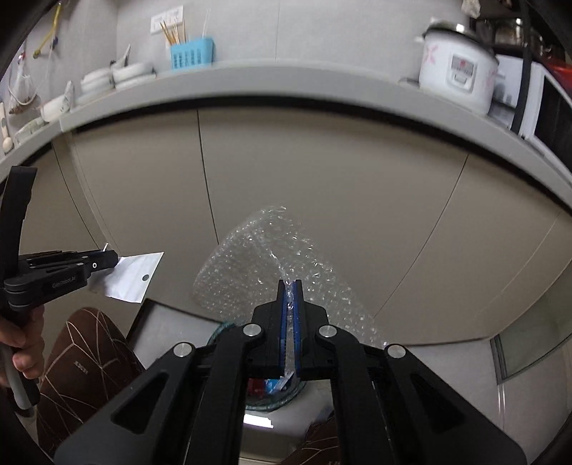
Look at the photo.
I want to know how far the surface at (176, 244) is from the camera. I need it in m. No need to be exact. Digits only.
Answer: 0.46
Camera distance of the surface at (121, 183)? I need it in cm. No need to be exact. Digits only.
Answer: 36
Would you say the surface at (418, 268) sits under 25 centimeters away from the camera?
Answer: no
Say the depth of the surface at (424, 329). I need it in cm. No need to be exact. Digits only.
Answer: 59
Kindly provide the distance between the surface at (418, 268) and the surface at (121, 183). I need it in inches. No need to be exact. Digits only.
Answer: 26
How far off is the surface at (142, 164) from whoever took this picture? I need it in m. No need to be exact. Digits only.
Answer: 0.32
